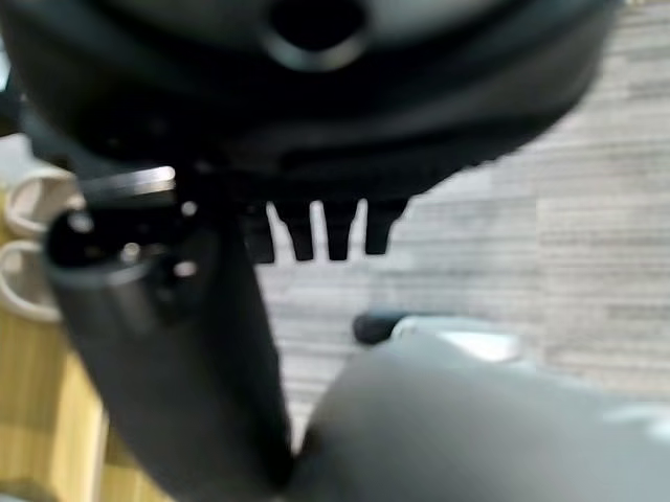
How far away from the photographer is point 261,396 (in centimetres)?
7.5

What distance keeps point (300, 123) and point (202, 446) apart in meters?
0.071

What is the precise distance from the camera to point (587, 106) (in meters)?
0.533

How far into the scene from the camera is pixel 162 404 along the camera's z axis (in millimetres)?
64

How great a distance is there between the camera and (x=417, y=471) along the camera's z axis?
0.079 m

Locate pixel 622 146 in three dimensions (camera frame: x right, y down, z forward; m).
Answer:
(0.470, -0.184, 0.507)

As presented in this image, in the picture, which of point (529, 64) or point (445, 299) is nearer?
point (529, 64)

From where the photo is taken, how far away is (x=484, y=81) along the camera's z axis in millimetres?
43

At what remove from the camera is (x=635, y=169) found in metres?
0.495

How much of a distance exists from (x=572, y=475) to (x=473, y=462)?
0.066 ft

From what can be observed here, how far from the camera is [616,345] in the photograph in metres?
0.467

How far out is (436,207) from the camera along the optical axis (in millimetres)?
591

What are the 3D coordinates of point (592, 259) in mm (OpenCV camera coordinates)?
(408, -1, 495)

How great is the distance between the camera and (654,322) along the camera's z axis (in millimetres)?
456

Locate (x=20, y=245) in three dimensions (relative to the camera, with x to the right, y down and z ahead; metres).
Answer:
(-0.410, -0.020, 0.416)

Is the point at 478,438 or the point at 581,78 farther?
the point at 478,438

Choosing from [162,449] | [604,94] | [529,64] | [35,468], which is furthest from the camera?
[604,94]

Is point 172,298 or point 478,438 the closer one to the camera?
point 172,298

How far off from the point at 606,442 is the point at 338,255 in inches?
4.84

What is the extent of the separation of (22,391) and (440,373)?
0.641m

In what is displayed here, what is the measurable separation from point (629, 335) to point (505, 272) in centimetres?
18.8

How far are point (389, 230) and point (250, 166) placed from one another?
0.249ft

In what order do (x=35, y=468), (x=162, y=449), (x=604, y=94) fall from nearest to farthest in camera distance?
(x=162, y=449) < (x=35, y=468) < (x=604, y=94)
